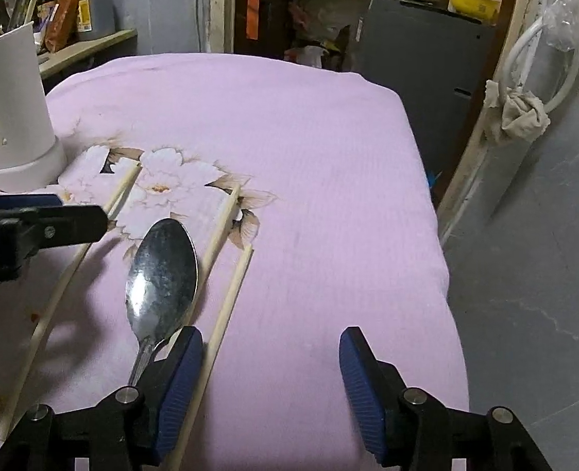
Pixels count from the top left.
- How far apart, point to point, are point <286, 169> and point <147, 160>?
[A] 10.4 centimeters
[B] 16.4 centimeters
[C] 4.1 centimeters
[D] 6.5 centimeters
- A
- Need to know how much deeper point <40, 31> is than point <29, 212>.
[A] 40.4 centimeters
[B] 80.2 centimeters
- A
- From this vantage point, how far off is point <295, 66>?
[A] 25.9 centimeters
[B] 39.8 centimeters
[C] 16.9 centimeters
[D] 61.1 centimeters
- B
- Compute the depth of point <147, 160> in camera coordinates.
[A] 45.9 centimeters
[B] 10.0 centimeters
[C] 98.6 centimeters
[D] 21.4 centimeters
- D
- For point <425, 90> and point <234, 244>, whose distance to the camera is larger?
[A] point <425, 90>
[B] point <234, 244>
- A
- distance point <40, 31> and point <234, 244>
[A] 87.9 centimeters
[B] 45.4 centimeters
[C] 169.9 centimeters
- A
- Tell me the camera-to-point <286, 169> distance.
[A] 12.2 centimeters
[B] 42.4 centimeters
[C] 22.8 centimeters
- C
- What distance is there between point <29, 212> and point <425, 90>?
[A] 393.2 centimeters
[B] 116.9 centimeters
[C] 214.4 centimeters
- B
